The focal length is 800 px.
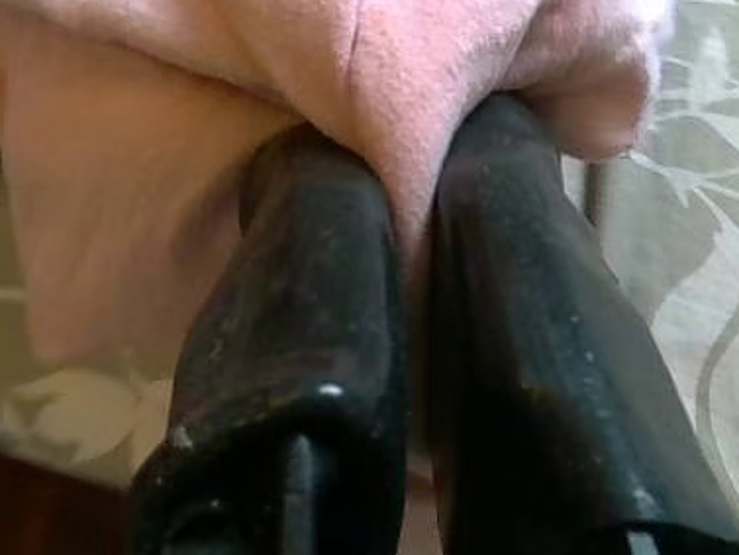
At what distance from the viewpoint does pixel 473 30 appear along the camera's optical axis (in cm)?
6.8

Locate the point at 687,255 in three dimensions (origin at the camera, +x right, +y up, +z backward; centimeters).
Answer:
(9.7, 0.7, -23.8)

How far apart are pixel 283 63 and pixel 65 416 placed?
0.748 ft

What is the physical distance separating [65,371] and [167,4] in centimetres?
20.5

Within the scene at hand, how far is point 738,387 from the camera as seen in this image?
23.3 centimetres

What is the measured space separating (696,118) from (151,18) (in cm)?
21.3

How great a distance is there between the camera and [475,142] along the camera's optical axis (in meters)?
0.07

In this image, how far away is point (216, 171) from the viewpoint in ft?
0.28

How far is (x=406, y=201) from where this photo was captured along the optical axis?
0.218 ft

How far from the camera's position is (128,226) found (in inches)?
3.69

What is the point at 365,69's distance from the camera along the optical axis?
0.07 metres

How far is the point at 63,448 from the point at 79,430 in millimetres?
11

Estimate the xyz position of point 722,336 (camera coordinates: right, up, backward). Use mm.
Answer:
(106, -18, -235)

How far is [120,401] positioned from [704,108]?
0.21 m

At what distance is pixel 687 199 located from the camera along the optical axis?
0.24 metres

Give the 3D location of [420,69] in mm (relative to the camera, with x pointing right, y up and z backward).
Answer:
(4, 18, -66)

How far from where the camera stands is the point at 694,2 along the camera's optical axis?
0.26m
